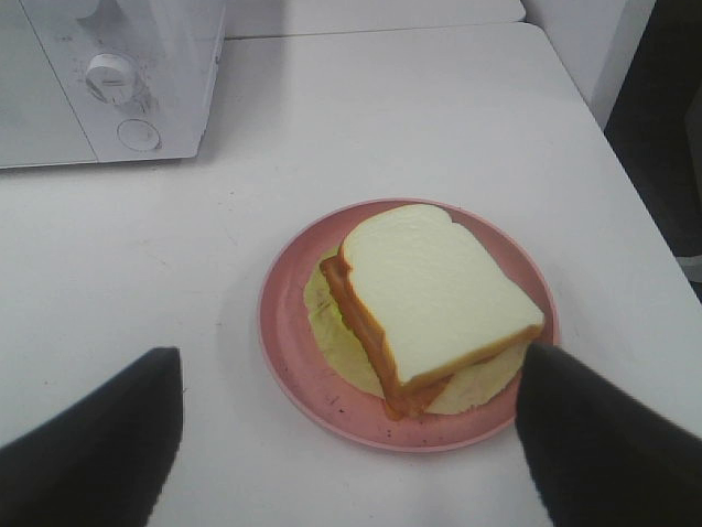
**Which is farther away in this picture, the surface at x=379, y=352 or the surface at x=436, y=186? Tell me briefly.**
The surface at x=436, y=186 is further.

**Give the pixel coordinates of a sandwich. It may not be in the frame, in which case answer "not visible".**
x=433, y=298

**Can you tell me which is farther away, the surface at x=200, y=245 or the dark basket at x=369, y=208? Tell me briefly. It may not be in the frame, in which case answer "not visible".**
not visible

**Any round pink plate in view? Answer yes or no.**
Yes.

